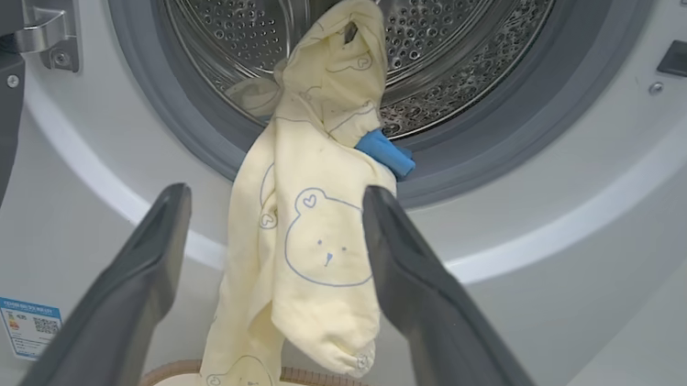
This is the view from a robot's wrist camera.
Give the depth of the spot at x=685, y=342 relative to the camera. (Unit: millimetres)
I'd say 816 mm.
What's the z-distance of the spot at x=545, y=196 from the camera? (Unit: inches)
The spot at x=545, y=196 sits about 14.6 in away.
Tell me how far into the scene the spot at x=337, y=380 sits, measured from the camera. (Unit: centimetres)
It's roughly 44.2 cm from the lens.
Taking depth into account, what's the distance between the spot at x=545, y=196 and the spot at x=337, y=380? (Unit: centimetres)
Roughly 24.4 cm in a straight line.
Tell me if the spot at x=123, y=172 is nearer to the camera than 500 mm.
yes
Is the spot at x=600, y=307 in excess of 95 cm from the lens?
no
